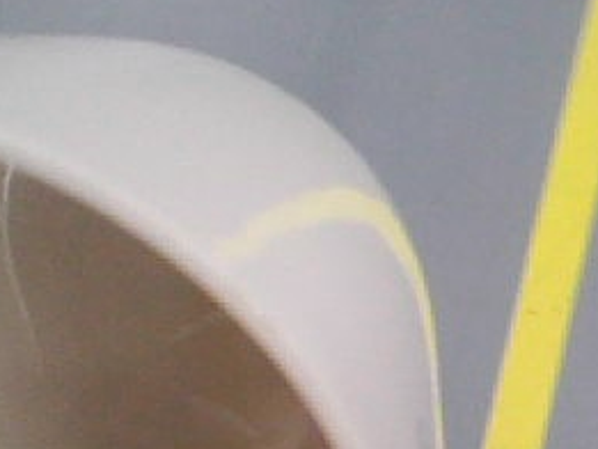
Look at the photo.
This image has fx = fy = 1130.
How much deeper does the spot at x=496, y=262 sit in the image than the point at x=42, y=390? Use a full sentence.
The depth gap between the point at x=42, y=390 and the farther spot at x=496, y=262 is 1005 mm.

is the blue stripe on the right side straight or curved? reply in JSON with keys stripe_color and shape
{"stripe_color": "yellow, not blue", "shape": "straight"}

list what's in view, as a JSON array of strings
["white curved rim", "brownish area inside the rim", "pale yellow curved band on the rim", "straight yellow stripe", "grey background"]

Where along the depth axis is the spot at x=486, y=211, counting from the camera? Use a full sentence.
The spot at x=486, y=211 is at a depth of 1226 mm.

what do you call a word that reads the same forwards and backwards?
a palindrome

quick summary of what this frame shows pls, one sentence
A close-up of a smooth white curved rim around a brownish area, with a yellow stripe on a grey background to the right and a paler yellow curved band on the rim.

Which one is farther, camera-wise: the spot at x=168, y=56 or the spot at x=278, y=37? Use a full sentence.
Out of the spot at x=168, y=56 and the spot at x=278, y=37, the one further from the camera is the spot at x=278, y=37.

